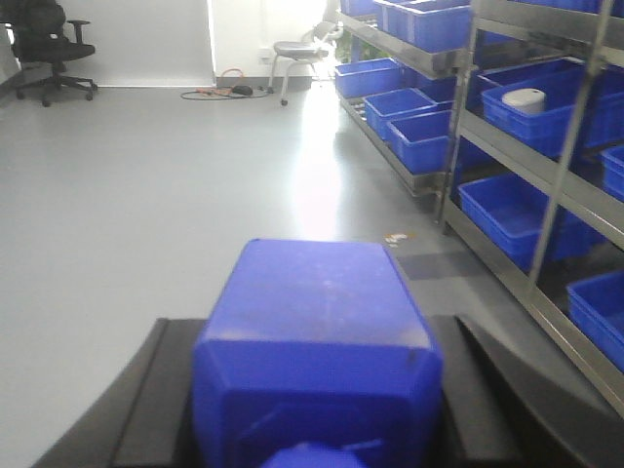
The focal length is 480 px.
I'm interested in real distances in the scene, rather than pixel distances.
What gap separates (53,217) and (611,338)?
2.191m

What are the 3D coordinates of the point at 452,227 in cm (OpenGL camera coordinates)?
(58.1, -3.9, -198.7)

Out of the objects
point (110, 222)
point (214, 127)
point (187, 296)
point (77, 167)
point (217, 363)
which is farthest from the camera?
point (214, 127)

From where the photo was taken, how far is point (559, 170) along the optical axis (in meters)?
1.343

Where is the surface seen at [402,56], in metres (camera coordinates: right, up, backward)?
(0.415, 0.742, -2.217)

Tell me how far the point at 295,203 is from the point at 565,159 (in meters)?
1.281

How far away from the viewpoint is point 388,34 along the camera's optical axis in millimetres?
2368

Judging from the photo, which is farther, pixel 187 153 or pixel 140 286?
pixel 187 153

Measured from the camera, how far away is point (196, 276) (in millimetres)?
1822

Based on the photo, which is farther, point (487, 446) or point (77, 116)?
point (77, 116)

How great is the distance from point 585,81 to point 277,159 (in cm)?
183.3

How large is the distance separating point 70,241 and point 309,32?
2785mm

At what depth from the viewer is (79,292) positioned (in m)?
1.738

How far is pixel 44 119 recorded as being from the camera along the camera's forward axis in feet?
11.303

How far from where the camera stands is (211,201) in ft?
7.744

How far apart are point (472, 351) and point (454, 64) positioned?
2.050m

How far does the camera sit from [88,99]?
3876 millimetres

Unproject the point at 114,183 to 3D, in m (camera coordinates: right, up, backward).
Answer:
(-1.020, 0.179, -2.519)

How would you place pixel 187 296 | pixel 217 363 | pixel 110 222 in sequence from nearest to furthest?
1. pixel 217 363
2. pixel 187 296
3. pixel 110 222

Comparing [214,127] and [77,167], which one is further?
[214,127]

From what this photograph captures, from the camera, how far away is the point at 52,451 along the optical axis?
66 mm

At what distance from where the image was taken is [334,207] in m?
2.309

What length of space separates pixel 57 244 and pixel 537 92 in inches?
75.64
